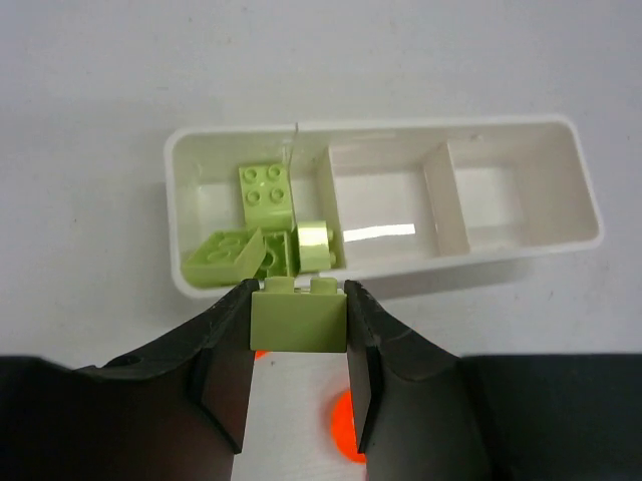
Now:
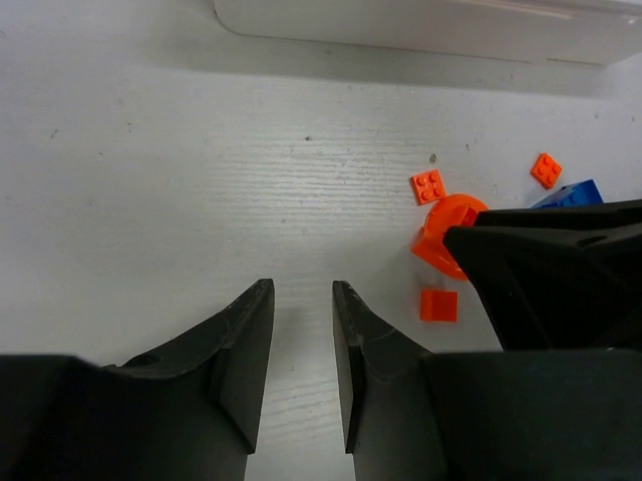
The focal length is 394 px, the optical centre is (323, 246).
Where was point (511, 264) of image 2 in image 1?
out of view
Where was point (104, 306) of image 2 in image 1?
out of view
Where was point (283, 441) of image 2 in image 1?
out of view
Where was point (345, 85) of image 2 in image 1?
hidden
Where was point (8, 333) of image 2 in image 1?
out of view
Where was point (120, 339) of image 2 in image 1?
out of view
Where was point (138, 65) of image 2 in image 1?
[149, 329]
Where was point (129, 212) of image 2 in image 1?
hidden
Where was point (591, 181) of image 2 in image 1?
hidden
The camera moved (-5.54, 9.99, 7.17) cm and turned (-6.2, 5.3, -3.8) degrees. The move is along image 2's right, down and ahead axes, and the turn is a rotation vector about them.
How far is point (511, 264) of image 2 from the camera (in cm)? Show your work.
In image 1: out of view, so can't triangulate
Depth: about 15.0 cm
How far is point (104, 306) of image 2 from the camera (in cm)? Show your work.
In image 1: out of view, so can't triangulate
Depth: about 16.2 cm
